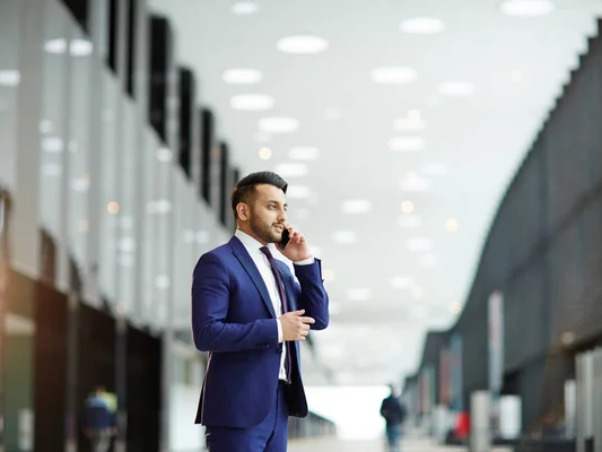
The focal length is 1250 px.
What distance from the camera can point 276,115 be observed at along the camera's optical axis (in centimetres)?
2146

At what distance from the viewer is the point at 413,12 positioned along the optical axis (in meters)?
16.0

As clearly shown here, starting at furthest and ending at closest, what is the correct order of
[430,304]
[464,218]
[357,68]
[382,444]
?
1. [430,304]
2. [382,444]
3. [464,218]
4. [357,68]

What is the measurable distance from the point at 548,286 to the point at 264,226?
67.1 feet

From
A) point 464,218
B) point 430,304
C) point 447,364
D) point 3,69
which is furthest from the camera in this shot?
point 447,364

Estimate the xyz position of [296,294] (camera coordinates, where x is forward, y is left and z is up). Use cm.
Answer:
(439, 2, -24)

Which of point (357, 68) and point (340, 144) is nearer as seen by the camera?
point (357, 68)

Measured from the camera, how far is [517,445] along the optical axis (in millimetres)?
22673

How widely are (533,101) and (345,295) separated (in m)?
24.0

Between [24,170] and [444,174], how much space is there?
646 inches

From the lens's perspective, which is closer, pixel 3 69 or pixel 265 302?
pixel 265 302

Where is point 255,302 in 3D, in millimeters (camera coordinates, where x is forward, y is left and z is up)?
(4220, 153, -258)

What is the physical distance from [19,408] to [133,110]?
6728mm

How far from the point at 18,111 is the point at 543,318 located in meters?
15.2

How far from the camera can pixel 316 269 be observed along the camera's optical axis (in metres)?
4.29

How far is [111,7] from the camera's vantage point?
15323mm

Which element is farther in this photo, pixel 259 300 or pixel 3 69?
pixel 3 69

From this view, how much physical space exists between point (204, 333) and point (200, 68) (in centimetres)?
1505

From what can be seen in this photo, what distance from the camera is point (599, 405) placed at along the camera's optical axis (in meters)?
12.9

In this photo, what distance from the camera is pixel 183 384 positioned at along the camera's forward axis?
70.1ft

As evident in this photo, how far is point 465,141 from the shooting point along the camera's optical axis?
79.4ft

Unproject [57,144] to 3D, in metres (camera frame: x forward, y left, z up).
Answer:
(12.97, 2.53, 0.85)

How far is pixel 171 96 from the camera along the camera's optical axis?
62.8 feet
